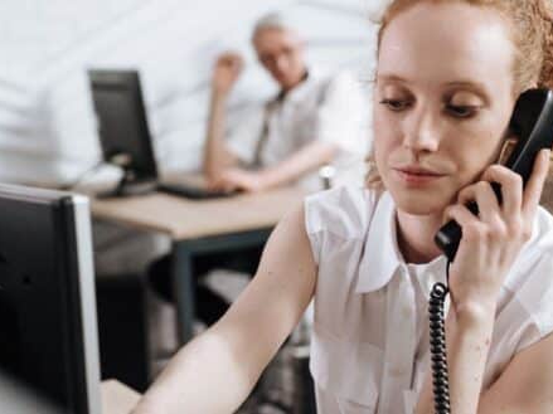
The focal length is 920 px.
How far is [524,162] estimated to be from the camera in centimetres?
96

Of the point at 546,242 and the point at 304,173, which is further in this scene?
the point at 304,173

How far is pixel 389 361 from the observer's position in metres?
1.06

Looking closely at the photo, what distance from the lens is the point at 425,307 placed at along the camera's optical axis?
3.43 feet

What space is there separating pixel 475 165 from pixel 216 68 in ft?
8.54

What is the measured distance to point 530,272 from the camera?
983 mm

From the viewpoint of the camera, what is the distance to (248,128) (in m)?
3.45

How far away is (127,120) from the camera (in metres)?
2.90

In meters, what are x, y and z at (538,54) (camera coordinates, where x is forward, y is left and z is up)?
(1.01, -0.29, 0.17)

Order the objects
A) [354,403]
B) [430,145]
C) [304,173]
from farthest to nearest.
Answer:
1. [304,173]
2. [354,403]
3. [430,145]

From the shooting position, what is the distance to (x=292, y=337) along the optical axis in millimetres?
2789

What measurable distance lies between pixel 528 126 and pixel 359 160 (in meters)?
2.13

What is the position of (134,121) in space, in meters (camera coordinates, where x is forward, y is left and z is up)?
(2.86, 0.44, 0.26)

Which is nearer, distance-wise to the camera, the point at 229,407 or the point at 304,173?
the point at 229,407

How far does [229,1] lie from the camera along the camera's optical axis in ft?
11.9

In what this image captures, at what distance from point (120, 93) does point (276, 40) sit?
2.10 ft

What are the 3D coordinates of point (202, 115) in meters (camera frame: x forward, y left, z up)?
(3.64, 0.29, 0.36)

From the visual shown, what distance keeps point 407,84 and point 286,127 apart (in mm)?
2411

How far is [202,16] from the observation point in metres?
3.59

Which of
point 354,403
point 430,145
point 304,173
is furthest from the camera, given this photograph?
point 304,173

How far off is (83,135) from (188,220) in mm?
1147

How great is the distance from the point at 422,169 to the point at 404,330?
220 mm

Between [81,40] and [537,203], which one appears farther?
[81,40]
